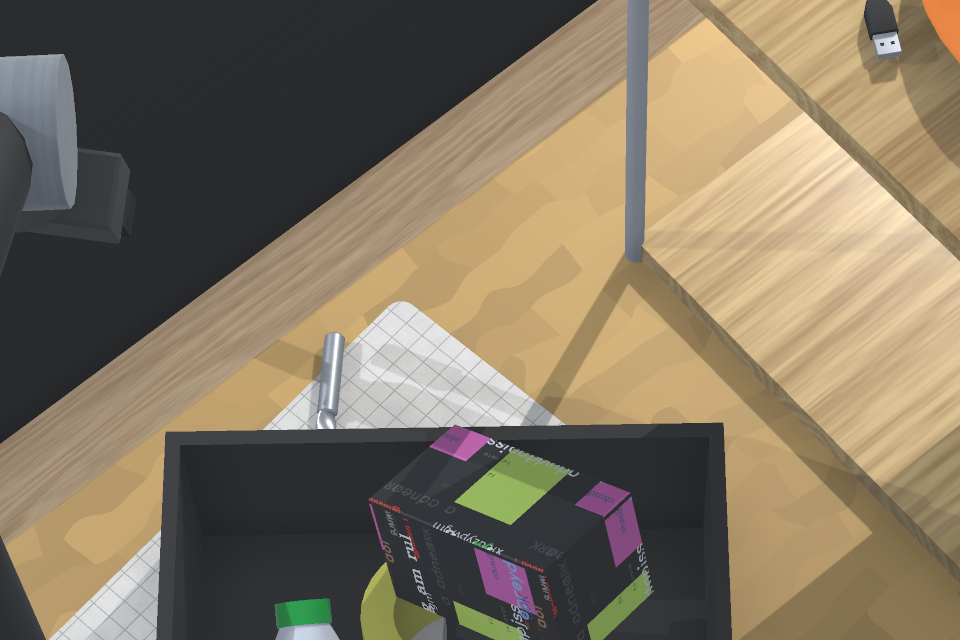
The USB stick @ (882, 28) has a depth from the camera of 1.7 m.
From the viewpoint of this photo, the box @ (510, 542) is 1.8 m away.
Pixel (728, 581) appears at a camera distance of 1.8 m.
